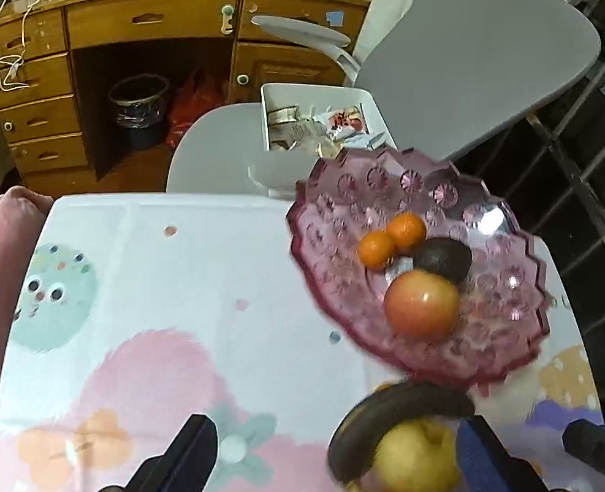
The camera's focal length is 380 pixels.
1. How far are the point at <144, 96> and the point at <116, 63> from each other? (in inches)
approx. 7.9 in
2. How far is the point at <219, 291> from me, looking through this camera? (in inches)
approx. 13.6 in
3. Say whether the point at <183, 340> sits closer to the lens than the point at <116, 63> does. True or false?
true
4. Depth to the point at <77, 467>, please. (in inches)
approx. 8.9 in
5. From the camera, how far is the point at <144, 96>? (in inches)
approx. 51.4 in
